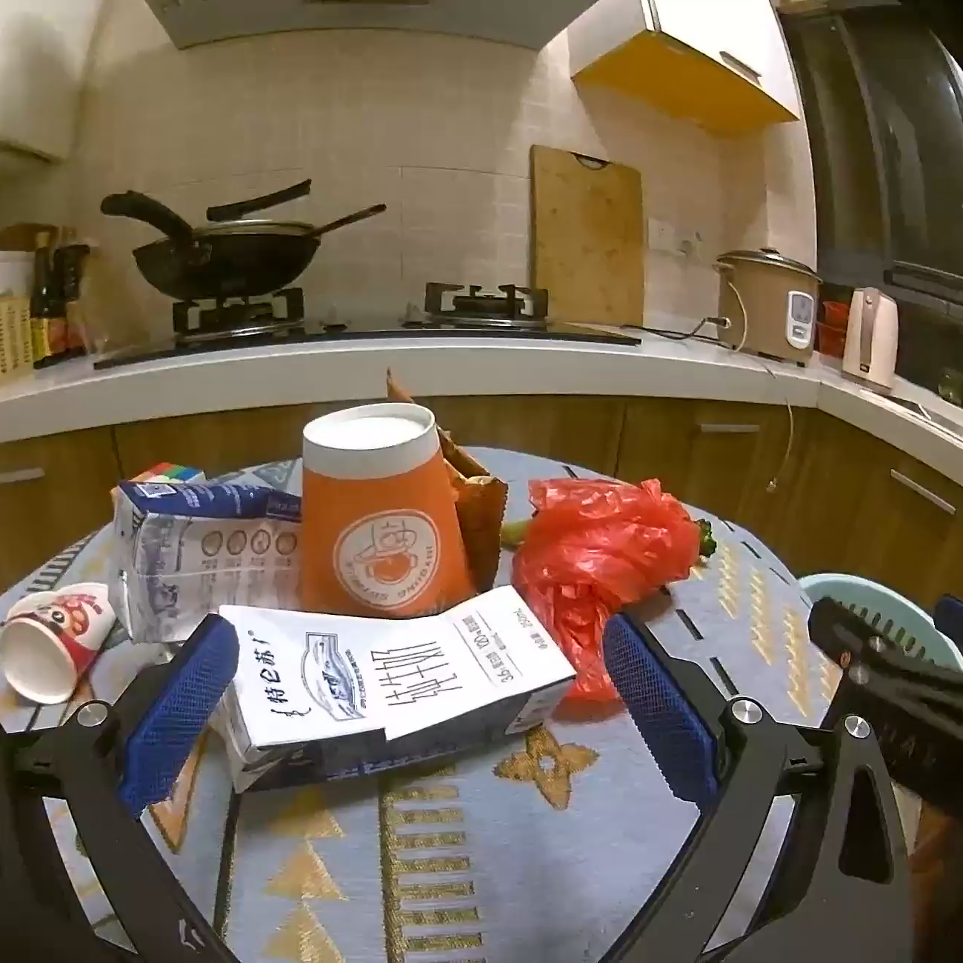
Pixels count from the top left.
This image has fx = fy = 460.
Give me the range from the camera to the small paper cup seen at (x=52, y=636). 164 mm, roughly.
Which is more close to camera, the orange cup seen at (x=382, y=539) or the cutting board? The orange cup is closer.
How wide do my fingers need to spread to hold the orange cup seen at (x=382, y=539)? I'd estimate 61 mm.
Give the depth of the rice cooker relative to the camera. Roughly 690 mm from the viewpoint.
